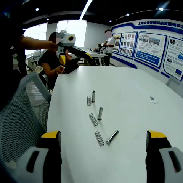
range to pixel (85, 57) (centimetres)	35
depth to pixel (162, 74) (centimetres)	154
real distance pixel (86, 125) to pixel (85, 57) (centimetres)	30
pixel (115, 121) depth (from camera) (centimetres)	28
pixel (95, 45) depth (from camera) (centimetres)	429
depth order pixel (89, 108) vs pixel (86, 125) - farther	pixel (89, 108)
